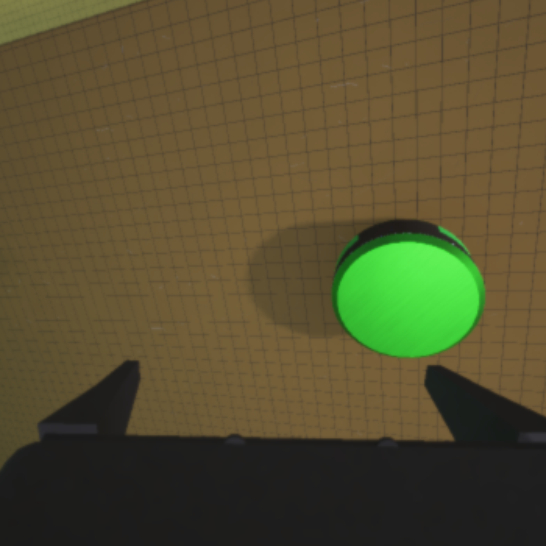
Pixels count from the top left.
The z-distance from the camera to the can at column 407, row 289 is two hundred fifty-two millimetres.
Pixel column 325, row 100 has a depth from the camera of two hundred forty-nine millimetres.
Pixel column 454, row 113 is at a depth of two hundred forty millimetres.
